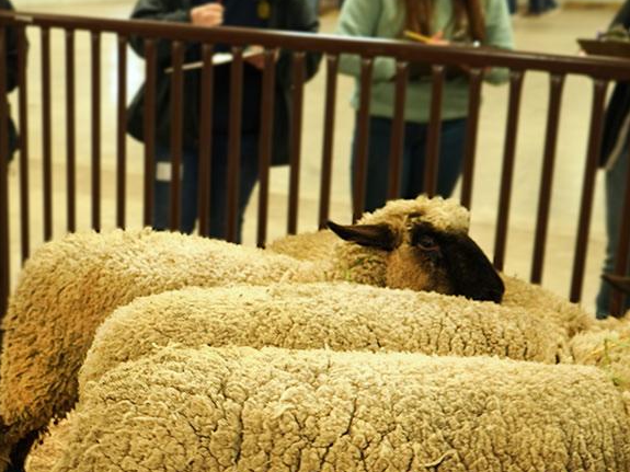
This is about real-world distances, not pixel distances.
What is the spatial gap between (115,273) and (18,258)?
13.0 feet

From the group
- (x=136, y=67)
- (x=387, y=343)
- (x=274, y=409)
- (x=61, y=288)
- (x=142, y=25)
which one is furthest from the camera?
(x=136, y=67)

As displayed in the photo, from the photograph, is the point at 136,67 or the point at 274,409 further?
the point at 136,67

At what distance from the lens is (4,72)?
377 centimetres

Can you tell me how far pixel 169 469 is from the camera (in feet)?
5.31

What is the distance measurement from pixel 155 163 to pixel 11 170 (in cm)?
417

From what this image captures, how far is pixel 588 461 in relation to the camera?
1.65 meters

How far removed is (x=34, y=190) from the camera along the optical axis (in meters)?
6.81

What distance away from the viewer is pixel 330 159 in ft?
11.0

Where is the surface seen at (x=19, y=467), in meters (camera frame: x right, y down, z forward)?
(-0.71, 0.56, 2.70)

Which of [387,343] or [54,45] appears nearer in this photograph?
[387,343]

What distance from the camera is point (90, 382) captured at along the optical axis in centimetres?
184

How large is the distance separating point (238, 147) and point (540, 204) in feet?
3.02

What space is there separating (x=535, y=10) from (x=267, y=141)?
2093 centimetres

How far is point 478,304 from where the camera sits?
219 centimetres

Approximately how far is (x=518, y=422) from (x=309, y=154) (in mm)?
6766

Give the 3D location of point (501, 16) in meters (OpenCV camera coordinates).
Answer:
(0.68, -0.80, 4.20)

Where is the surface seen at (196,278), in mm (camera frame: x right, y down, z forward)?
(-245, 89, 2346)

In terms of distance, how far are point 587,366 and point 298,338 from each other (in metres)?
0.48

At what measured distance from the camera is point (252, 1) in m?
4.06

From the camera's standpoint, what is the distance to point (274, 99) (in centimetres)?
374

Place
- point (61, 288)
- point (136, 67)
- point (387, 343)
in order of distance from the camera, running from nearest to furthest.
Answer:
point (387, 343)
point (61, 288)
point (136, 67)

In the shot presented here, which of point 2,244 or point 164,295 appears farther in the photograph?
point 2,244
